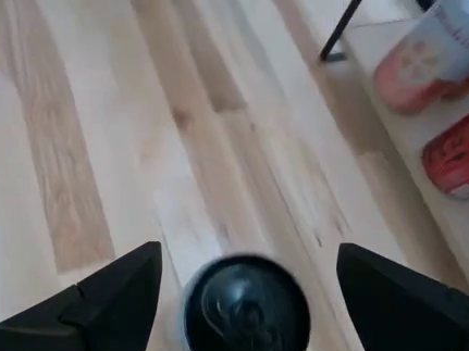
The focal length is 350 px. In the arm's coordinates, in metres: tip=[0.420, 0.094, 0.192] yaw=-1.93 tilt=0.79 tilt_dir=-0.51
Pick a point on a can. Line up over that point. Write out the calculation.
Can: pixel (246, 320)
Where the gripper would land: (226, 284)
Error right in the picture ≈ 0.009 m
Error up in the picture ≈ -0.015 m
Picture right, in the arm's axes = (cos(yaw), sin(yaw)) = (cos(-1.93), sin(-1.93)) = (-0.352, -0.936)
Picture up, in the arm's axes = (-sin(yaw), cos(yaw)) = (0.936, -0.352)
Move = error right · picture right + error up · picture up = 0.009 · (-0.352, -0.936) + (-0.015) · (0.936, -0.352) = (-0.017, -0.003) m
Target = tip + move = (0.420, 0.094) + (-0.017, -0.003) = (0.403, 0.091) m
Length of the move = √((-0.017)² + (-0.003)²) = 0.017 m
Already lined up (within 0.02 m)? 0.017 < 0.02, so yes
